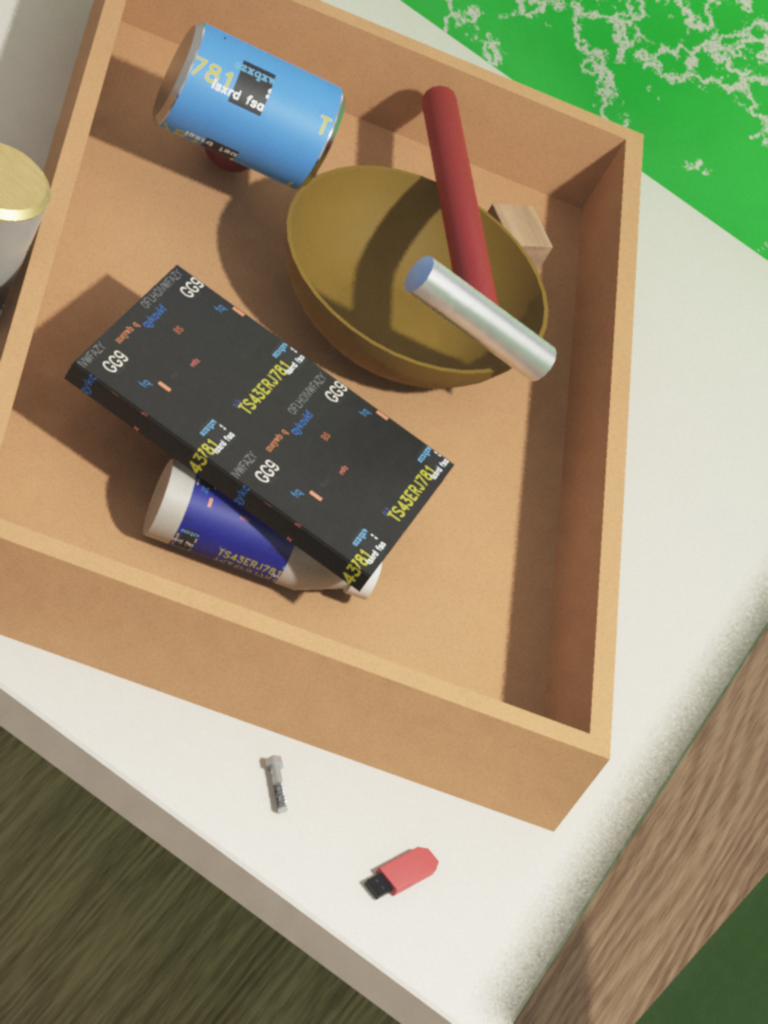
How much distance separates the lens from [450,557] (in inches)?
72.38

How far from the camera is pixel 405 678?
5.415ft

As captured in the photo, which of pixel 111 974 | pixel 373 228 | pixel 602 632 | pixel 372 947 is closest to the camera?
pixel 372 947

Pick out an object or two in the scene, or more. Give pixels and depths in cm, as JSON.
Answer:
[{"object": "book", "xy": [262, 424], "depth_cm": 175.6}, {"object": "USB stick", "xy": [402, 872], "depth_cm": 164.6}]

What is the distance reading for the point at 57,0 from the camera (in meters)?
2.052

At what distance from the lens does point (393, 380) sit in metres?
1.894

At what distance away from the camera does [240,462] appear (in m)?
1.720

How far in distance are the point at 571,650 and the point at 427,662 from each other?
0.088 metres

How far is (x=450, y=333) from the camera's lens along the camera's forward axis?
1975mm

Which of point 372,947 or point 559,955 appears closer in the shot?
point 372,947

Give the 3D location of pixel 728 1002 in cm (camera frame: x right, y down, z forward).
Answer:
(26.1, 37.1, 219.7)

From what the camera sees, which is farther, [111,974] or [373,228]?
[111,974]

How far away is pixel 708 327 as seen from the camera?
83.15 inches

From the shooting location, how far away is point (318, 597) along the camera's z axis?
1.768 metres

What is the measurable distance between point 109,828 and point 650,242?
0.924 meters

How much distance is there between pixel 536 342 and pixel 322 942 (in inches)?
17.51

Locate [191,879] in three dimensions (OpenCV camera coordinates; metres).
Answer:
(-0.184, 0.351, 2.775)

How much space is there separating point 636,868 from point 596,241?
43.82 inches
